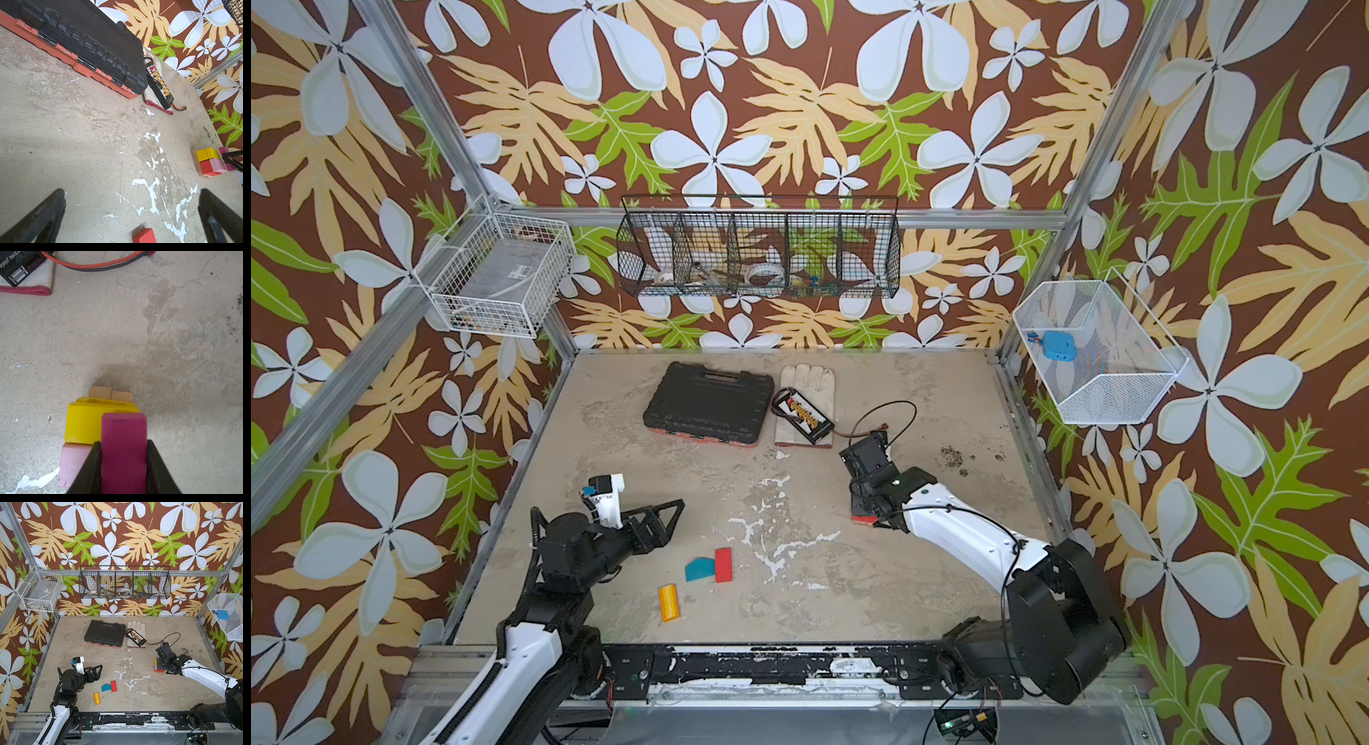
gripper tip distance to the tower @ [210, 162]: 35.7cm
